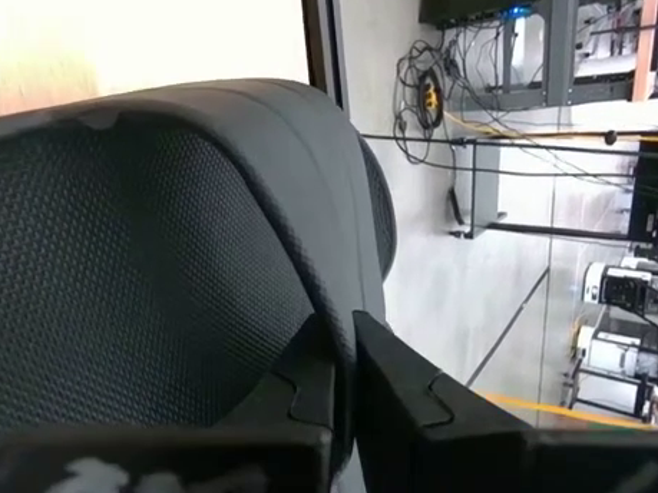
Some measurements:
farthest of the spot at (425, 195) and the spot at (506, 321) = spot at (506, 321)
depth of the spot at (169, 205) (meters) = 0.13
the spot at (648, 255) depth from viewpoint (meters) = 2.04
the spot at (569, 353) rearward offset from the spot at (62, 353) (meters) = 5.66
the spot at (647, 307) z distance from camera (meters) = 5.68
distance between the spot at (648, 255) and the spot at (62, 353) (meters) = 2.39
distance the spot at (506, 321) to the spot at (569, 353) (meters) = 2.72
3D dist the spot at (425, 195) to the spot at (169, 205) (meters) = 2.25
